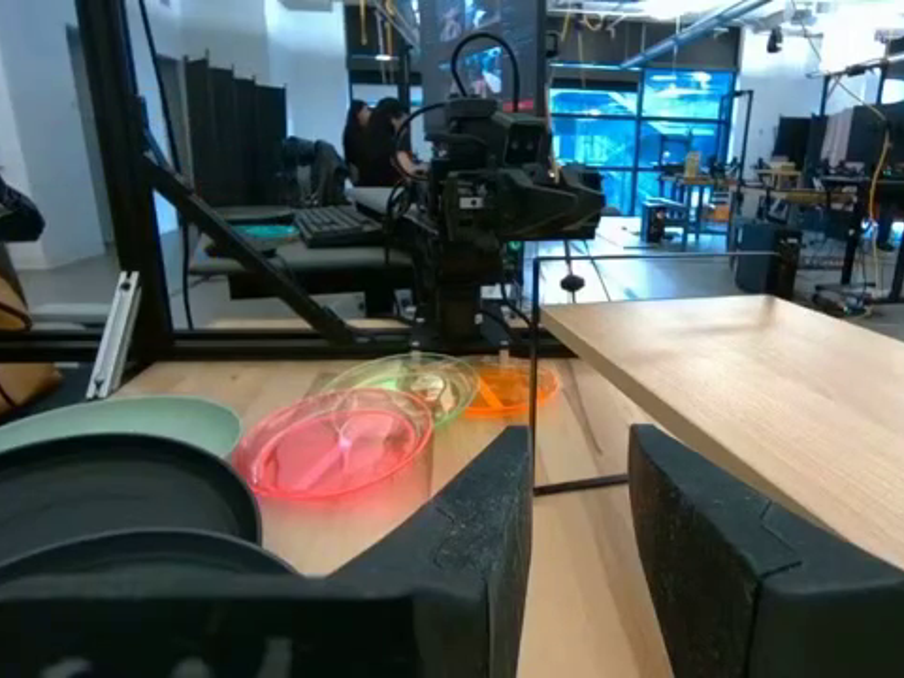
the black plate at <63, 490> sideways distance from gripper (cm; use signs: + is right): -29
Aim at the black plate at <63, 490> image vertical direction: down
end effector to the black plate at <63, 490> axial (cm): 21
